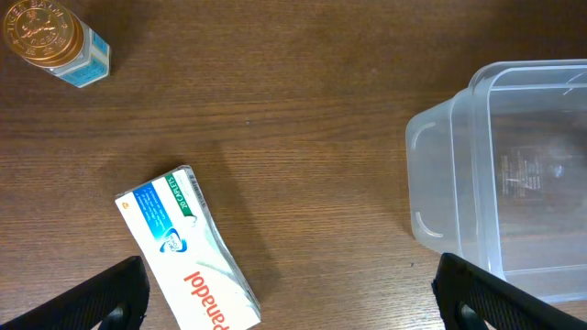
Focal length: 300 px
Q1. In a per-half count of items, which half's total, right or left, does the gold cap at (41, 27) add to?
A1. left

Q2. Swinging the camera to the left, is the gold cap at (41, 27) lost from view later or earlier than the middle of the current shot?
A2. later

